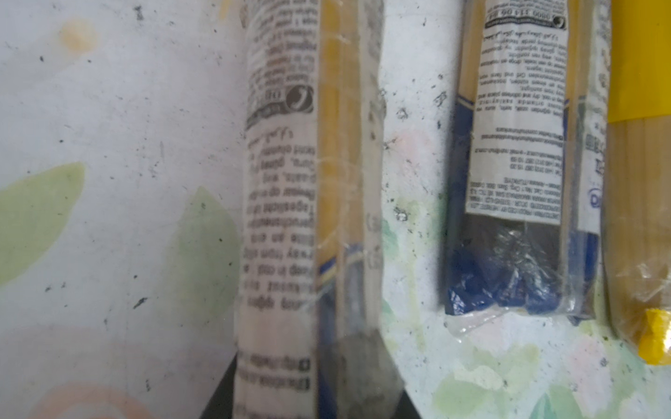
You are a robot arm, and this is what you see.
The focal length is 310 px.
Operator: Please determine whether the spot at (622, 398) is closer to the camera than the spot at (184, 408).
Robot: no
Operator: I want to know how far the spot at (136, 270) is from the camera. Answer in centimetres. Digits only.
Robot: 11.2
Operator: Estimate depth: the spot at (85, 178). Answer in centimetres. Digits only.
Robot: 10.6
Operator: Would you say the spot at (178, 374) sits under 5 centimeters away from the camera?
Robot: no
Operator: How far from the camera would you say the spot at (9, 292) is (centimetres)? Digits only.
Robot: 9.9
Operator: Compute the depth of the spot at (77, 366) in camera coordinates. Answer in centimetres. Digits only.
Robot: 10.6
